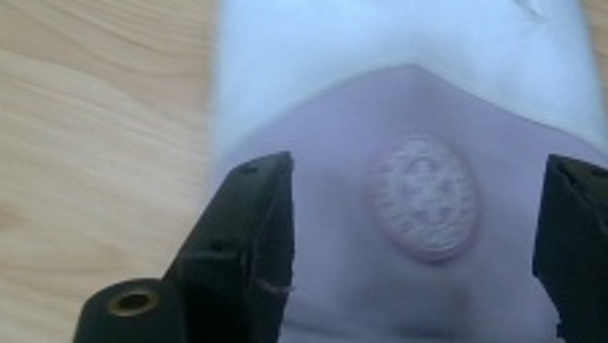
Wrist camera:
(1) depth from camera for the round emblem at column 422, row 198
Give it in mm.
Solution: 111 mm.
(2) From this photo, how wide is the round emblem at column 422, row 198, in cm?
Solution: 2.2 cm.
